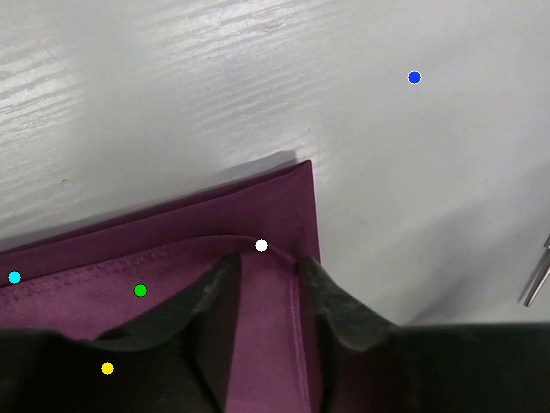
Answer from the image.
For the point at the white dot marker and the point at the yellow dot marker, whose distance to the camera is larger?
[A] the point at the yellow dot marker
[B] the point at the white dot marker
B
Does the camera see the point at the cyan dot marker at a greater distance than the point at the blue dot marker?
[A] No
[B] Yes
A
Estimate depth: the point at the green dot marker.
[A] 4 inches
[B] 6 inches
B
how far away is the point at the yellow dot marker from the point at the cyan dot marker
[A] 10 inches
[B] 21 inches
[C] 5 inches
C
